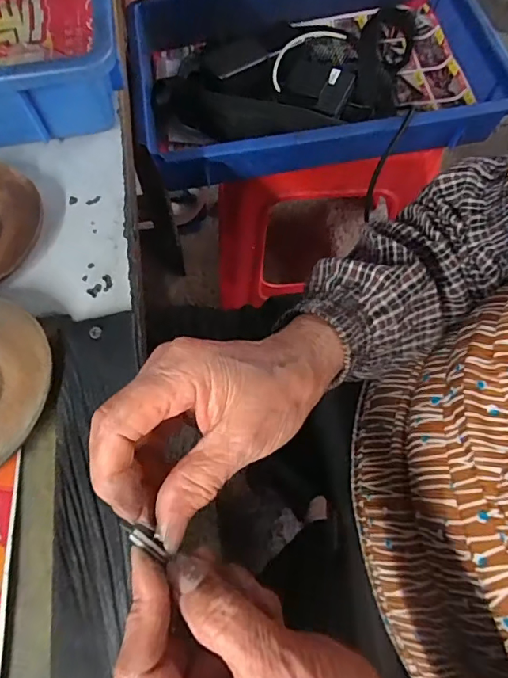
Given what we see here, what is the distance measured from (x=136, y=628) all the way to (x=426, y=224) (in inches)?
11.21

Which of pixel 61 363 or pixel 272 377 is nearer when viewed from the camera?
pixel 272 377

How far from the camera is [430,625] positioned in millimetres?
325

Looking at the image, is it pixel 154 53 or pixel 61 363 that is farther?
pixel 154 53

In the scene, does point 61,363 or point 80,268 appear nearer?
point 61,363

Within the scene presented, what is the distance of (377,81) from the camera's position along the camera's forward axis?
610 mm

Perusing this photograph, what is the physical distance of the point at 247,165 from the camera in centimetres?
53.0

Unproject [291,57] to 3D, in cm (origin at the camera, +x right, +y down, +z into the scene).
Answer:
(5.3, -39.6, 63.6)

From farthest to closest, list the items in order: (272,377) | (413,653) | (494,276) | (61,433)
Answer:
(413,653) > (494,276) > (61,433) > (272,377)

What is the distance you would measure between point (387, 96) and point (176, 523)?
59.3cm

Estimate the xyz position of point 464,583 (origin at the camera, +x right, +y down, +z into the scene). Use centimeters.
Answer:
(11.4, 13.0, 28.6)

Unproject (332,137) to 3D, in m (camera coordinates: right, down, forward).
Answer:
(0.084, -0.217, 0.497)

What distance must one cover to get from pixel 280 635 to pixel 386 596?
18.9cm

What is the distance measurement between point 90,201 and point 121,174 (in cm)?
3.2

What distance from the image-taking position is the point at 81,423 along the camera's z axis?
28.3cm

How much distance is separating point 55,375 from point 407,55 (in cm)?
62.2

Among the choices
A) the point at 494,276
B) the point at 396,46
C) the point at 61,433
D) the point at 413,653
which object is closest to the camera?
the point at 61,433

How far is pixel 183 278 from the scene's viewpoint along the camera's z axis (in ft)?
3.475

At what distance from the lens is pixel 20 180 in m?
0.343

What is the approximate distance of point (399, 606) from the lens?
1.140 feet

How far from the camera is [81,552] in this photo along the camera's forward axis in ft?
0.850

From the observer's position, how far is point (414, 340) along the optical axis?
12.23 inches

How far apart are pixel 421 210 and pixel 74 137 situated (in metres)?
0.280
